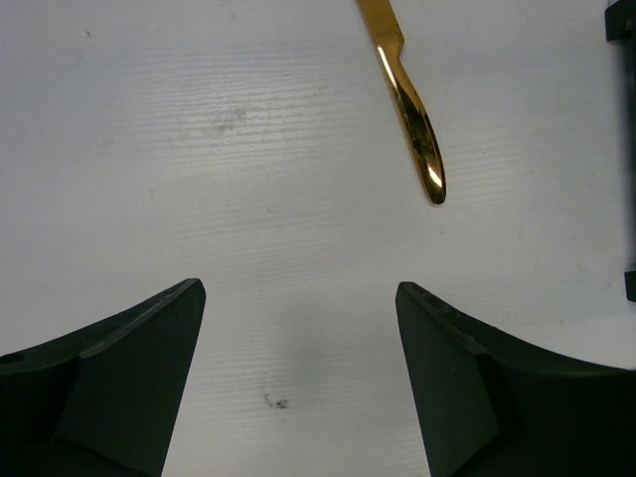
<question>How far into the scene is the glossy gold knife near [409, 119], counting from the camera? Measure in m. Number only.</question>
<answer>0.241</answer>
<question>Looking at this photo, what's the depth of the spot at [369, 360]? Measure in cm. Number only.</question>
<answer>25.7</answer>
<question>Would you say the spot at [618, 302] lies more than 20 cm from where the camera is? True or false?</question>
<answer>true</answer>
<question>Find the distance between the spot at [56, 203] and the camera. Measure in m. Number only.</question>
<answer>0.248</answer>
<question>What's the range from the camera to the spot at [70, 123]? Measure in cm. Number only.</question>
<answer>24.4</answer>
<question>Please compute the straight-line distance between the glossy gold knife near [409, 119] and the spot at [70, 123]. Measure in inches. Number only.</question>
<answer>8.5</answer>
